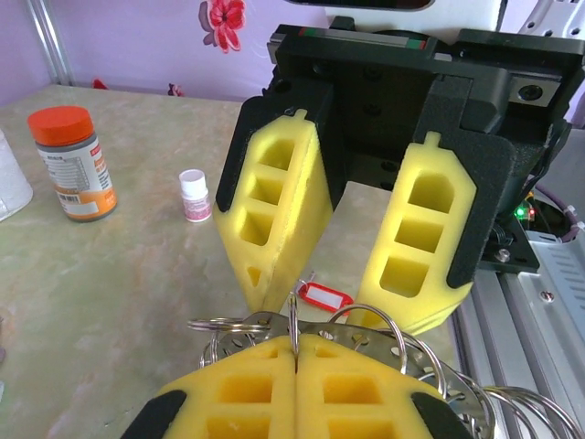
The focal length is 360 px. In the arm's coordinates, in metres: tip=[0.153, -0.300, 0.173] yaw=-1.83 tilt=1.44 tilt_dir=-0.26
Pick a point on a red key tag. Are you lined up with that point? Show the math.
Red key tag: at (322, 296)
Spot straight below the gripper: below the image
Offset right in the image ≈ 0.023 m
Offset up in the image ≈ 0.148 m
Image right, in the arm's axes = (cos(yaw), sin(yaw)) = (cos(-1.83), sin(-1.83)) = (-0.256, -0.967)
Image up, in the arm's axes = (-sin(yaw), cos(yaw)) = (0.967, -0.256)
Move = offset right × image right + offset up × image up = 0.023 × (-0.256, -0.967) + 0.148 × (0.967, -0.256) = (0.137, -0.060) m
Target = tip + move = (0.153, -0.300) + (0.137, -0.060) = (0.290, -0.360) m
Length of the move = √(0.137² + (-0.060)²) = 0.150 m
Lined up (within 0.02 m)? 0.150 ≥ 0.02, so no
